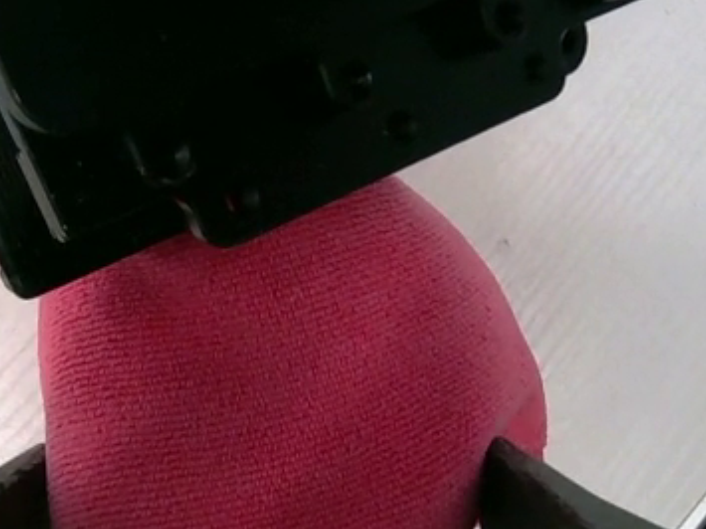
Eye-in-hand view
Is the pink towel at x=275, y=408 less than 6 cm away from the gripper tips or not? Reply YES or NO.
YES
